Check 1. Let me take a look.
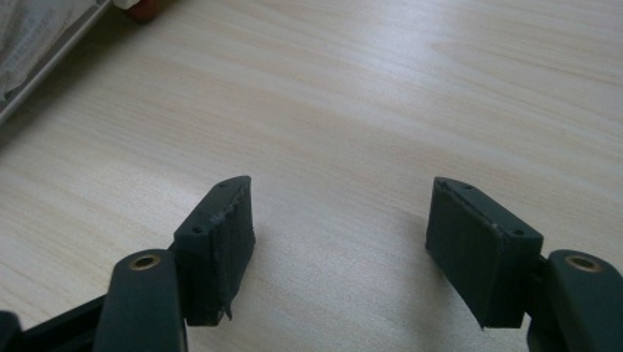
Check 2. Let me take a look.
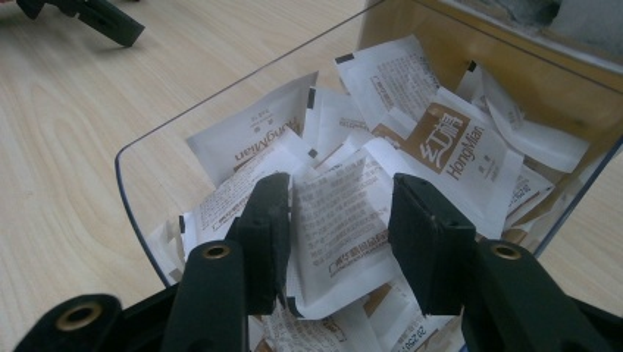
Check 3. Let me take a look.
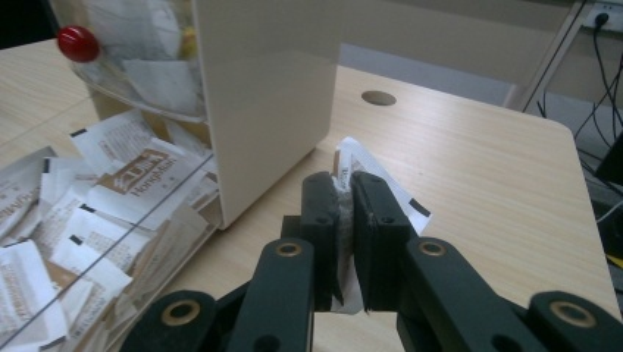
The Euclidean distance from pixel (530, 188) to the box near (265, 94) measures 282 millimeters.
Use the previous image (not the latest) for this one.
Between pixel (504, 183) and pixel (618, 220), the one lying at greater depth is pixel (618, 220).
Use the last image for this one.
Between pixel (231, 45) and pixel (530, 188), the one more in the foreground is pixel (231, 45).
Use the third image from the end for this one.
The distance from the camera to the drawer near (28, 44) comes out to 119 millimeters.
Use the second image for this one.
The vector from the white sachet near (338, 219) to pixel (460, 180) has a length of 56 millimeters.
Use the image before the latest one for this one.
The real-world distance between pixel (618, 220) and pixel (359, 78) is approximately 186 millimeters.
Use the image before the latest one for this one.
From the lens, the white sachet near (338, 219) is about 105 millimeters away.
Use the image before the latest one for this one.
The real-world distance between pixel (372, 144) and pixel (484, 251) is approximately 71 millimeters.
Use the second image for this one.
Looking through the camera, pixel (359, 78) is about 157 millimeters away.
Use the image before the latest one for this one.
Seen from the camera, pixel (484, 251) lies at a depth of 64 millimeters.
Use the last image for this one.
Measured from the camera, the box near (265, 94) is 205 millimeters away.
